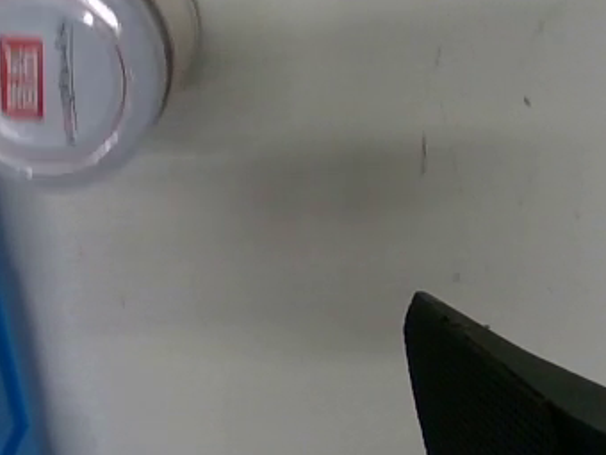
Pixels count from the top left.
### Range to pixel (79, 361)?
about 12.3 in

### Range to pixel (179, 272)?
about 11.7 in

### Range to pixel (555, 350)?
about 12.4 in

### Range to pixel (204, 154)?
about 10.9 in

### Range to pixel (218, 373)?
about 12.5 in

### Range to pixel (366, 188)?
about 11.2 in

